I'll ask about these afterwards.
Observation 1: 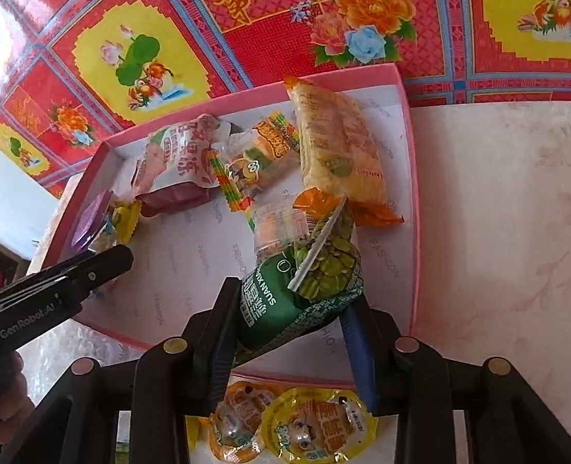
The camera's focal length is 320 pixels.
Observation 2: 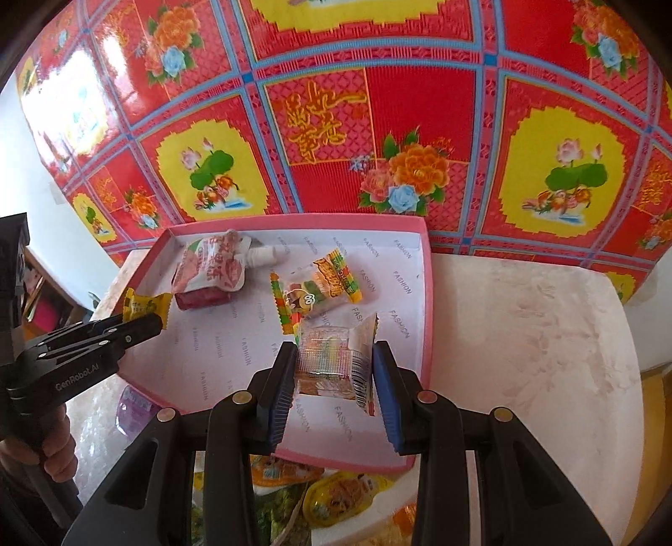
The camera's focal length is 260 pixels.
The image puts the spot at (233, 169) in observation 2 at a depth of 18.4 cm.
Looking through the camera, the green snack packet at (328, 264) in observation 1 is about 9.5 cm away.
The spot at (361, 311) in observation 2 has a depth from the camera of 17.9 cm.
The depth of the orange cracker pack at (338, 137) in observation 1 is 14.9 cm.
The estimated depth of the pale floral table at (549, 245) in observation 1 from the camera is 10.8 cm.
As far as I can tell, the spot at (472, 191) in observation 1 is 14.0 cm from the camera.
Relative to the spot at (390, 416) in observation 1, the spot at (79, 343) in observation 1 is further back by 8.9 cm.
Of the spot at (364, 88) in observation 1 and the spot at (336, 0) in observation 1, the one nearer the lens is the spot at (336, 0) in observation 1.
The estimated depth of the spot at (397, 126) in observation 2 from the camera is 13.6 cm.
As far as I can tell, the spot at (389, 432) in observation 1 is 10.6 cm from the camera.
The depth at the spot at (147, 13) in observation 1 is 15.1 cm.
